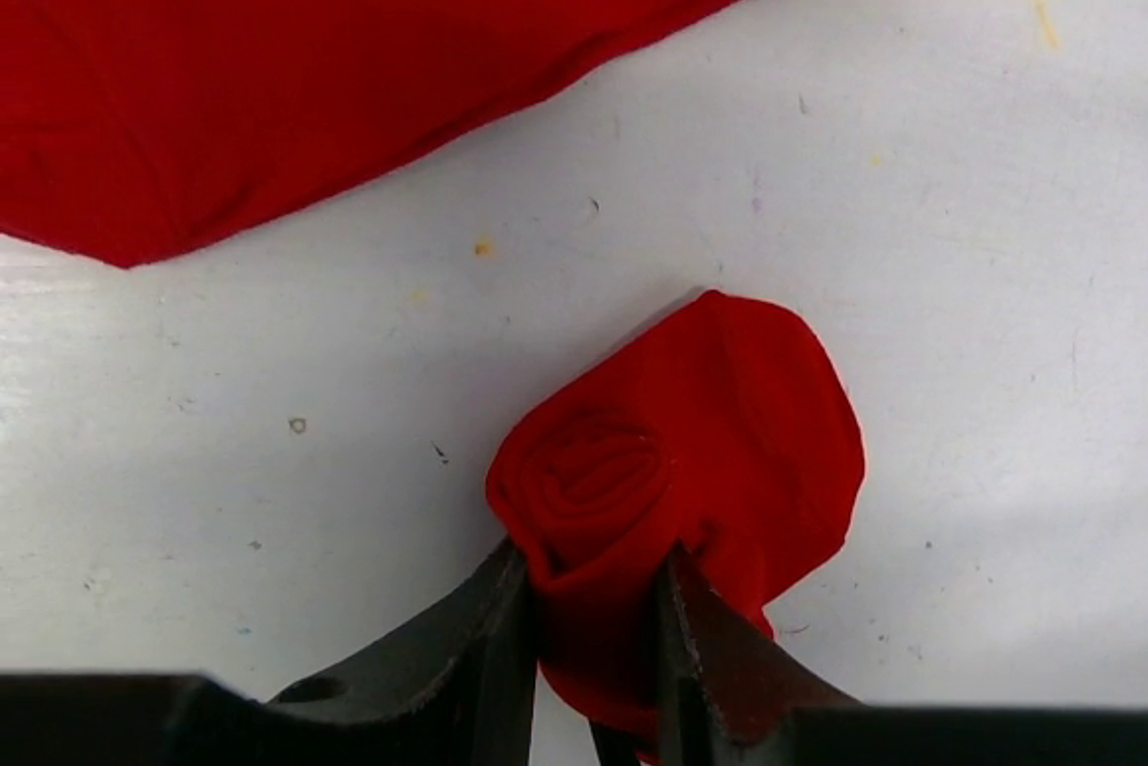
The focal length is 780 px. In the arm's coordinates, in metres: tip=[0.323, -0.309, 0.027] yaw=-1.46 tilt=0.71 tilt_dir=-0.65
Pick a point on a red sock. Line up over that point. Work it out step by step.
Red sock: at (710, 441)
Spot straight below the gripper: (600, 549)
Gap right in the picture ≈ 0.028 m
Gap up in the picture ≈ 0.015 m
Picture right, in the arm's axes = (cos(yaw), sin(yaw)) = (cos(-1.46), sin(-1.46)) = (0.111, -0.994)
Picture up, in the arm's axes = (-sin(yaw), cos(yaw)) = (0.994, 0.111)
Move = gap right * picture right + gap up * picture up = 0.028 * (0.111, -0.994) + 0.015 * (0.994, 0.111) = (0.018, -0.026) m
Goal = tip + move = (0.323, -0.309) + (0.018, -0.026) = (0.341, -0.335) m
Distance to move = sqrt(0.018^2 + (-0.026)^2) = 0.032 m
Lined up already (within 0.02 m)? 0.032 >= 0.02, so no
